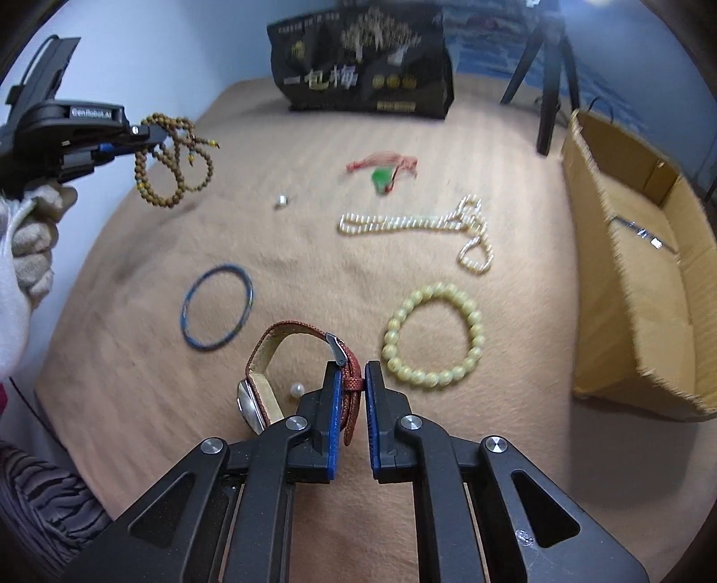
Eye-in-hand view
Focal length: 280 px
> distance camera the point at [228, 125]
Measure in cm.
35.5 centimetres
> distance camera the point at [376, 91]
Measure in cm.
25.7 centimetres
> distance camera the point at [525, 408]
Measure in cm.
12.2 centimetres
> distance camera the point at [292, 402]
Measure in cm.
14.9 centimetres
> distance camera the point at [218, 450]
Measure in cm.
6.0 centimetres
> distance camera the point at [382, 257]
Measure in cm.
18.2 centimetres
